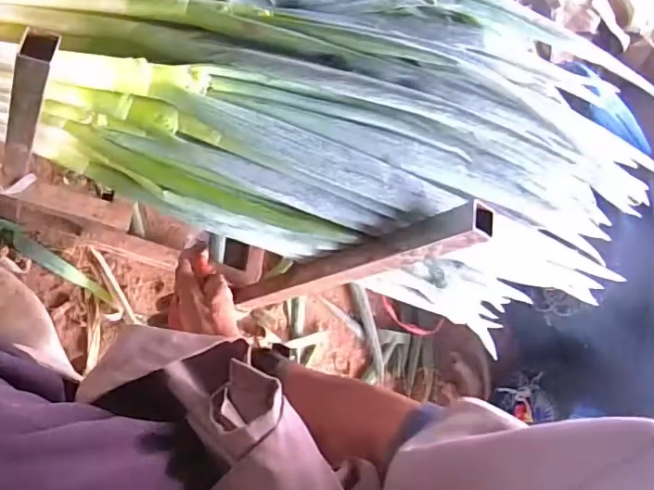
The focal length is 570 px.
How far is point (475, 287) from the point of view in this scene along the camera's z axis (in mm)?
687

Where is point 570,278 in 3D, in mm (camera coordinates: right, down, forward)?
(295, 32, 635)

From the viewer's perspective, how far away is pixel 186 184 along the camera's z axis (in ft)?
1.66

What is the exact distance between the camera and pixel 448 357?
99.4 centimetres

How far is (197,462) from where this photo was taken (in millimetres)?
371

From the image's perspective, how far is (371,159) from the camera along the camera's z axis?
1.557 ft

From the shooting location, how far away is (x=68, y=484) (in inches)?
9.27

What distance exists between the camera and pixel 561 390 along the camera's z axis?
90.3 centimetres

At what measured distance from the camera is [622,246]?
0.95 m

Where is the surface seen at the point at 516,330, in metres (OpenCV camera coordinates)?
(0.363, 0.145, 1.019)

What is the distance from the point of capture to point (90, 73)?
1.316ft

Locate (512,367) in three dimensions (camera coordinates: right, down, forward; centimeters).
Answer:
(36.3, 21.4, 102.7)
